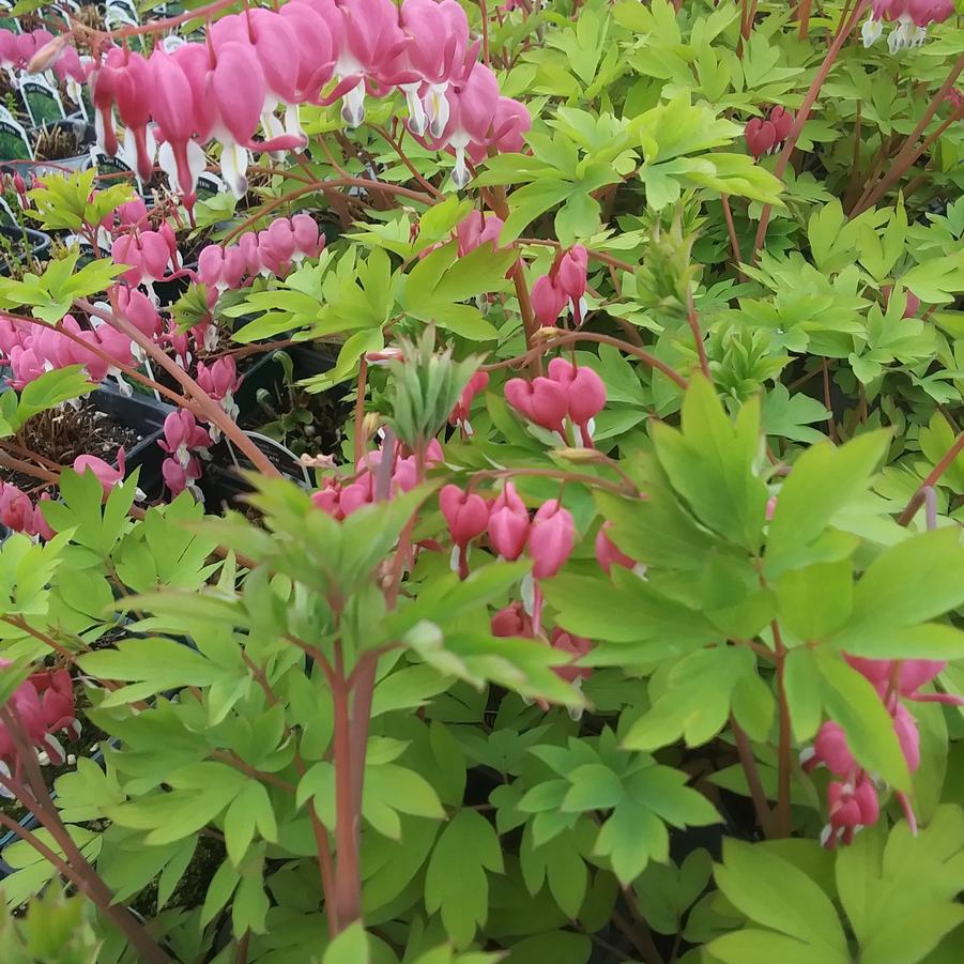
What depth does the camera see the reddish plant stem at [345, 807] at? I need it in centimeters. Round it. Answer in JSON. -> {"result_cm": 25}
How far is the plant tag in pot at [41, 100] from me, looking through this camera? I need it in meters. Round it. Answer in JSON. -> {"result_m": 1.16}
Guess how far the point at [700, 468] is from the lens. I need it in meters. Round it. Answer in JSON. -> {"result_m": 0.28}
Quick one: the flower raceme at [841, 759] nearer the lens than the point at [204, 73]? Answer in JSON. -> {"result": true}
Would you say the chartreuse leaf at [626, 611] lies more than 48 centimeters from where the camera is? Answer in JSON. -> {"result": false}
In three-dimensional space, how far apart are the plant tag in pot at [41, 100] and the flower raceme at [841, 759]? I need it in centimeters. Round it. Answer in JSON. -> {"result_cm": 113}
